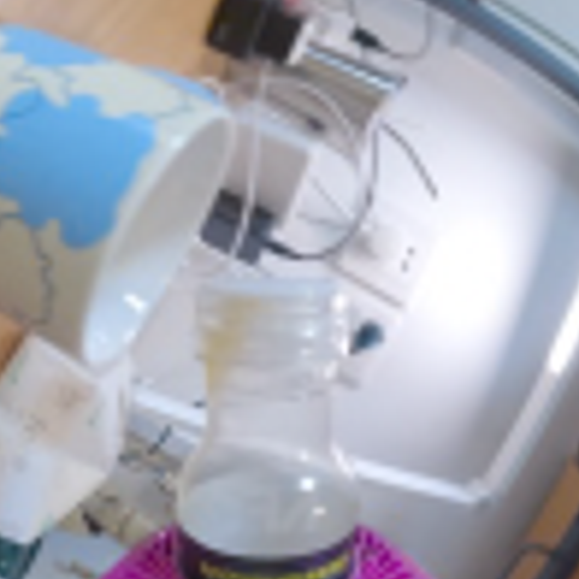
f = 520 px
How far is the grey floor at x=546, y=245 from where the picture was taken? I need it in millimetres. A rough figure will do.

540 millimetres.

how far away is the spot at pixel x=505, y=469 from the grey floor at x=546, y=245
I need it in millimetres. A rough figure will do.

257 millimetres.

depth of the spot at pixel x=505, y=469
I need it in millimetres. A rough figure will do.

445 millimetres.

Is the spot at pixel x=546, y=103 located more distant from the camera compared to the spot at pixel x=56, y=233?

Yes.

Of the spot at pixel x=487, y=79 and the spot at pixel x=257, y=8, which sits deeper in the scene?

The spot at pixel x=487, y=79.

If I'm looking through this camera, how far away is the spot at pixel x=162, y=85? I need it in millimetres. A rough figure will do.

123 millimetres.

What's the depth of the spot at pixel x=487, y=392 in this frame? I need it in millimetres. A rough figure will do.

528 millimetres.

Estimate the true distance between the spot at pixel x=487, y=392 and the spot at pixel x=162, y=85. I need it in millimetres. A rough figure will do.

503 millimetres.

